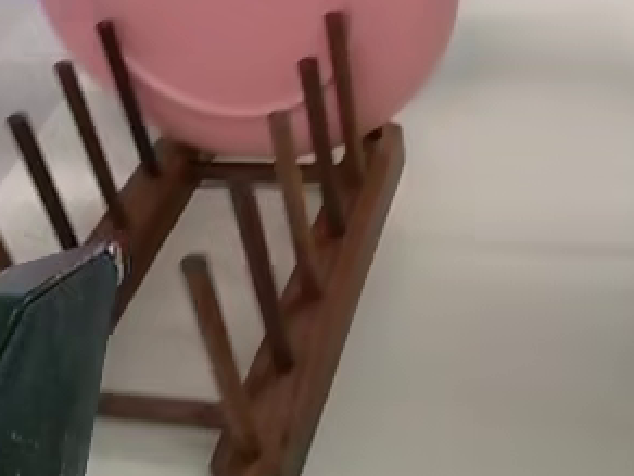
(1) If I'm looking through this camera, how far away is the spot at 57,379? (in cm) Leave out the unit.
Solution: 8.2
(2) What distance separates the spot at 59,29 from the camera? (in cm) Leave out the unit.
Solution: 39.9
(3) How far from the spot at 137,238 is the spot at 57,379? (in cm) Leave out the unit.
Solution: 28.9
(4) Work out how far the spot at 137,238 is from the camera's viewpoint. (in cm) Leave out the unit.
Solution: 36.6
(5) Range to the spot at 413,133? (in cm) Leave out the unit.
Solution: 42.7
